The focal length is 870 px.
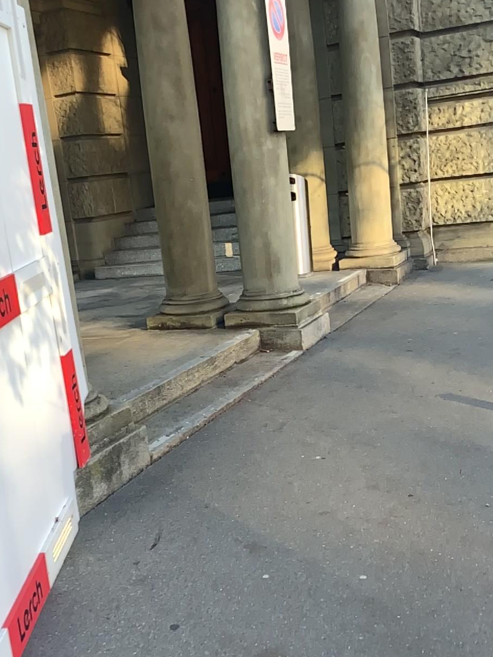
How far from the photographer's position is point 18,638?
268 cm

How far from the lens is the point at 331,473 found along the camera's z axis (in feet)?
12.8

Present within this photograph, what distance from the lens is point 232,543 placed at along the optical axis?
3300 mm

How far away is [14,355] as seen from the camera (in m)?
2.99

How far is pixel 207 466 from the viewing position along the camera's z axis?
4.14 metres

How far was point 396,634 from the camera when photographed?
103 inches

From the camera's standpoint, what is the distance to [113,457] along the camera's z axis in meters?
4.06

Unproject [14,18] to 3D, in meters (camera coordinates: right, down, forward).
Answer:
(-0.91, -1.22, 3.46)

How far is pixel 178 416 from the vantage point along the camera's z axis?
15.8 ft

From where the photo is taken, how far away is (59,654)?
8.62 ft

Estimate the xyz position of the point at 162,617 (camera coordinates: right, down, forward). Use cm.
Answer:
(-27, 95, 280)
